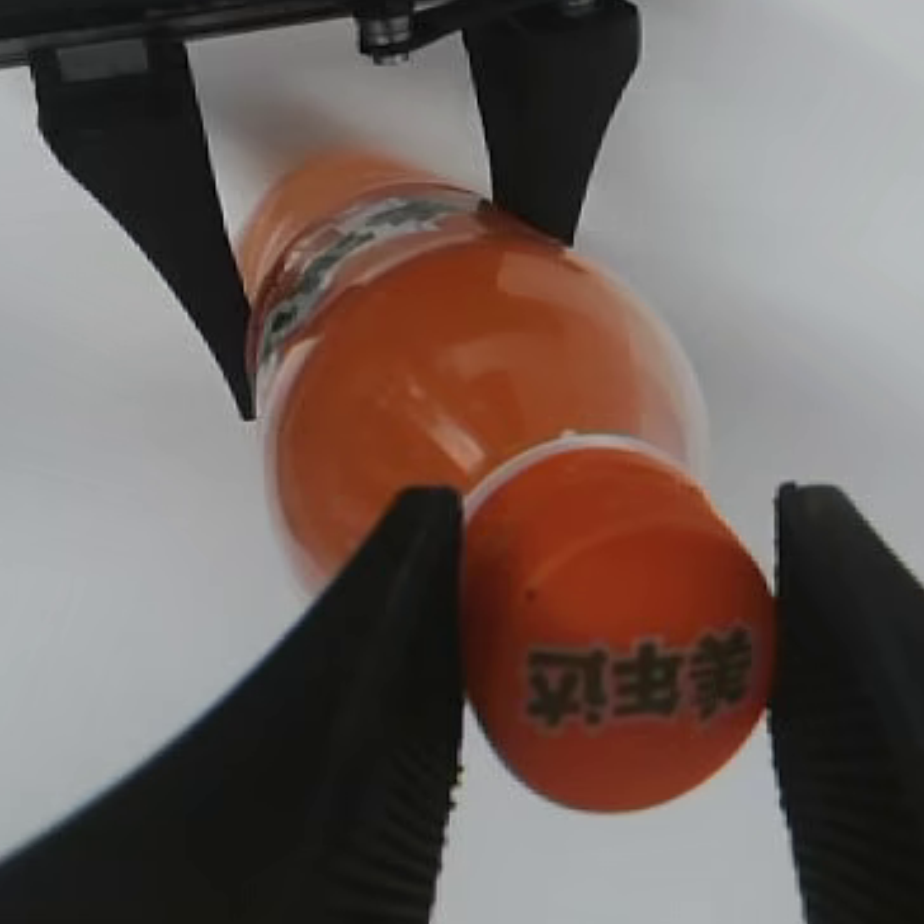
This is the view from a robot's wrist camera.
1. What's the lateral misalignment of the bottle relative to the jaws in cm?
To line the gripper up with the bottle, it needs to move 2.3cm to the left.
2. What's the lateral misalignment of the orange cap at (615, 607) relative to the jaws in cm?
To line the gripper up with the orange cap at (615, 607), it needs to move 0.1cm to the left.
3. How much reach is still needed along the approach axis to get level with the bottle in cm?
Moving straight along its axis, the tool tip reaches the level of the bottle after 4.1cm.
